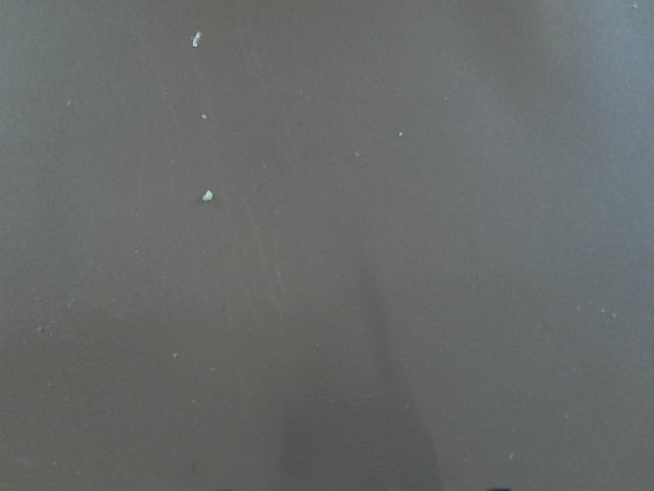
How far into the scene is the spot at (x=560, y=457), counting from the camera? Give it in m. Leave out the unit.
0.166
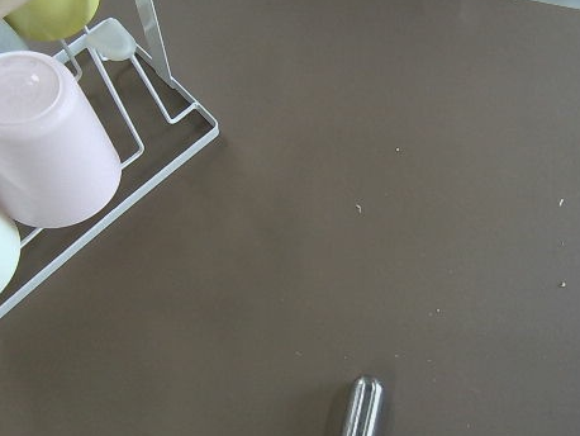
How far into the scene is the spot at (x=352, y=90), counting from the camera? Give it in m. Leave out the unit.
0.504
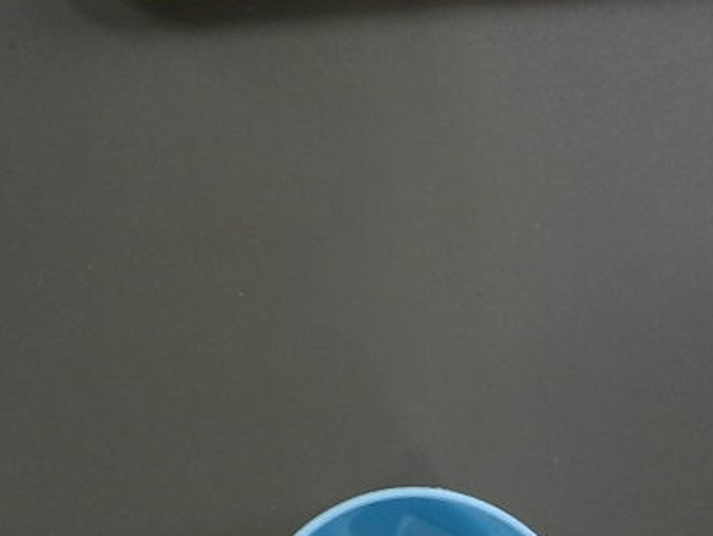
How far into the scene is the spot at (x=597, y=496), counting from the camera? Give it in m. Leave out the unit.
0.252
